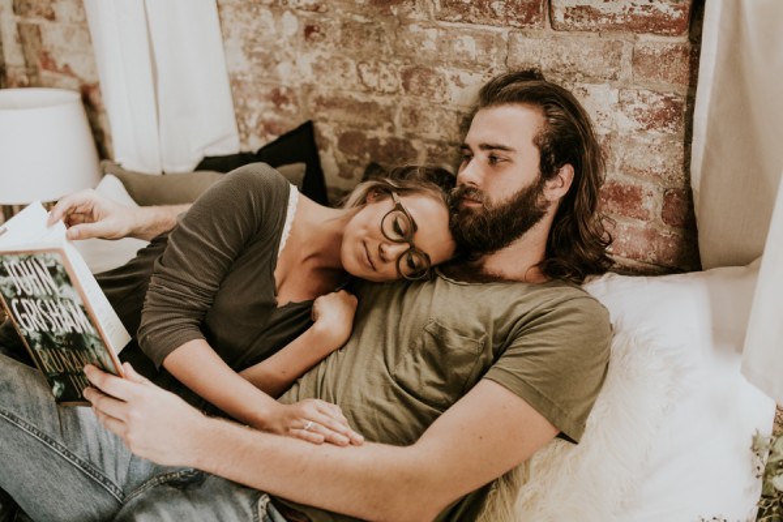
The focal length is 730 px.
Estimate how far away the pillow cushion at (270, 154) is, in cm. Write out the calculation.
Edges: (195, 168), (328, 203)
True size ≈ 37.2 cm
Size in pixels = √((328 - 195)² + (203 - 168)²) = 138 px
Depth = focal length × true size / size in pixels = 730 × 37.2 / 138 = 196.8 cm
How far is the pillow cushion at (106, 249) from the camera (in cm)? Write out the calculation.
Edges: (100, 180), (144, 246)
True size ≈ 19.7 cm
Size in pixels = √((144 - 100)² + (246 - 180)²) = 79 px
Depth = focal length × true size / size in pixels = 730 × 19.7 / 79 = 182.0 cm
